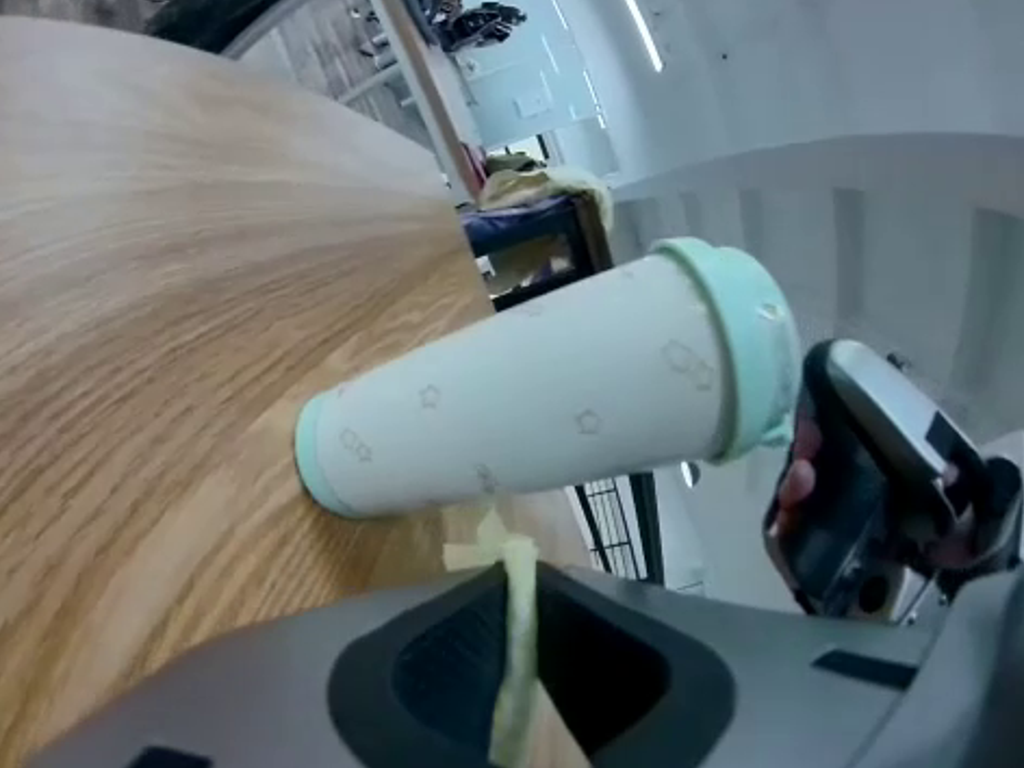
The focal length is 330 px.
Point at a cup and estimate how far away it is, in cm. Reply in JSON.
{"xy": [534, 413], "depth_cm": 9.9}
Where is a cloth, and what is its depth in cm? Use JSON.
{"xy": [556, 185], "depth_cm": 61.4}
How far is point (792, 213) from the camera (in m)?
2.42
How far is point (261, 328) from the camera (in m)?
0.12
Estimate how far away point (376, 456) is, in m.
0.12
